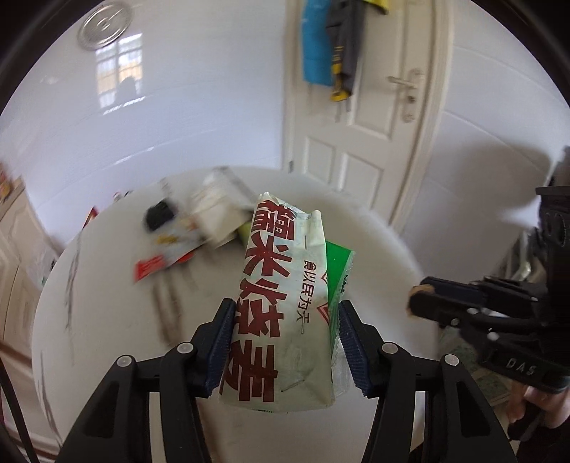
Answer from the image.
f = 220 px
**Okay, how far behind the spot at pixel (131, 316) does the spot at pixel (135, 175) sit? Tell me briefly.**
About 78.9 centimetres further away.

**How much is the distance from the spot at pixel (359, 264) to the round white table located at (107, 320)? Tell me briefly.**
About 32.4 centimetres, straight-line.

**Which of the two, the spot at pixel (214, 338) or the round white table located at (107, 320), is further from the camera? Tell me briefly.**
the round white table located at (107, 320)

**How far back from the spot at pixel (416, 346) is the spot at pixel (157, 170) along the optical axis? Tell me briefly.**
The spot at pixel (157, 170) is 88.3 centimetres farther back.

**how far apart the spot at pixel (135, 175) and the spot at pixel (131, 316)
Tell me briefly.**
I'd say 113.4 centimetres.

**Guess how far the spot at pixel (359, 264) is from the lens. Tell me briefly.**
It's 27.4 centimetres away.

